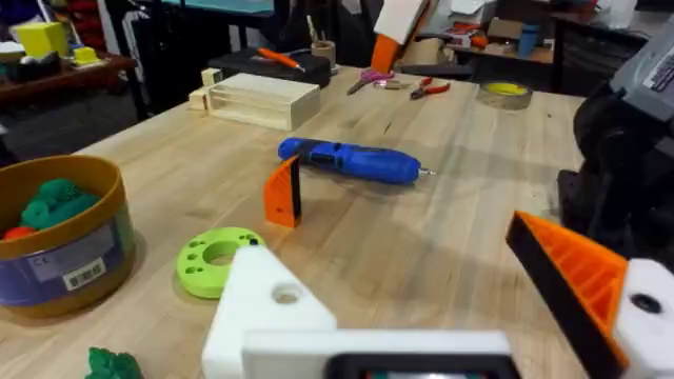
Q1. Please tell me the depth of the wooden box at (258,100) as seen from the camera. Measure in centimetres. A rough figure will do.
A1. 69

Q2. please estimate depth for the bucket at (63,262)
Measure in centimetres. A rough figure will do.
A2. 31

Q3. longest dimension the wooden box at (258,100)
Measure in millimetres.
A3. 213

